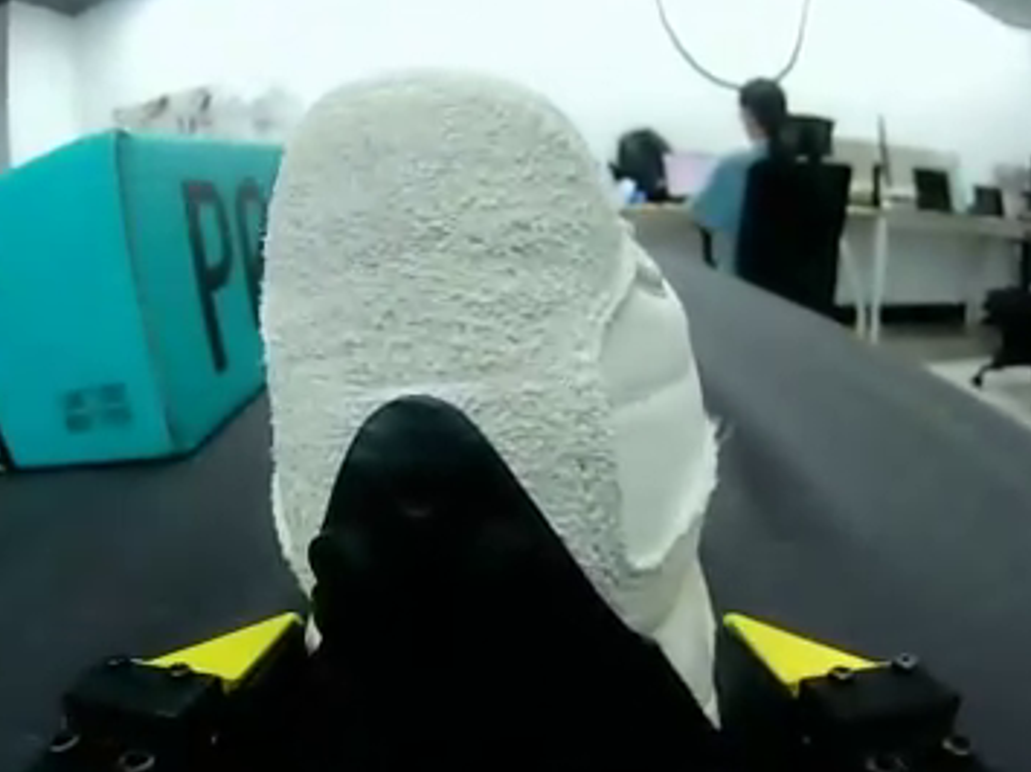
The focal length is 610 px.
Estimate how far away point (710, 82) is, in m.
2.764
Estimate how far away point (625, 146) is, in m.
2.866
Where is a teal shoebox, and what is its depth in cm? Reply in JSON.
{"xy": [65, 297], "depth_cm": 22.5}
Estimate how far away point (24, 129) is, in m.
2.350
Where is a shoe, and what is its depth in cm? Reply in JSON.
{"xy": [457, 285], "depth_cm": 7.7}
